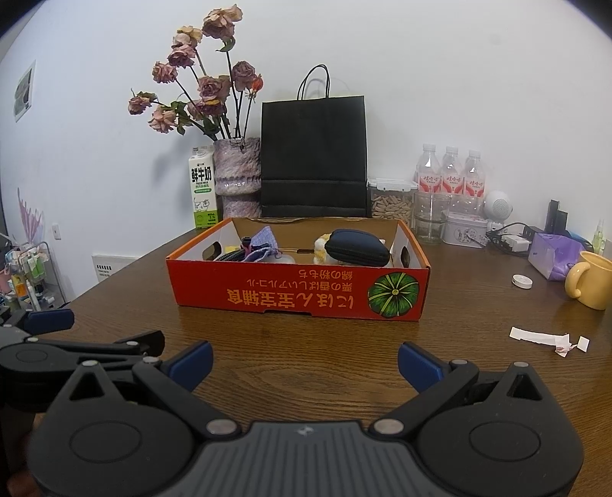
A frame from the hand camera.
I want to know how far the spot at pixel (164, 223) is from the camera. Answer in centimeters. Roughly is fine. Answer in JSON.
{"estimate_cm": 94}

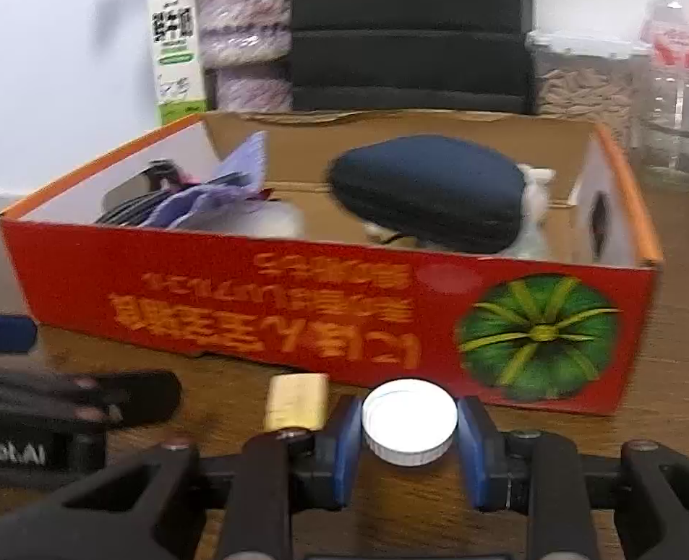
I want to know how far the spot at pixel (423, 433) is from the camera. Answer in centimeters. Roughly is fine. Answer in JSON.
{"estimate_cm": 14}

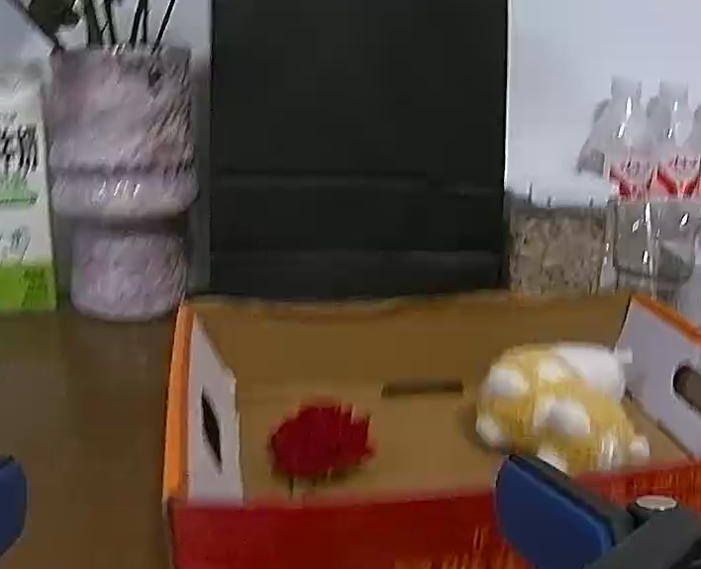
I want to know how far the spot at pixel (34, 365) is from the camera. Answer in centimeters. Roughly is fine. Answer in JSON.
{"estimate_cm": 54}

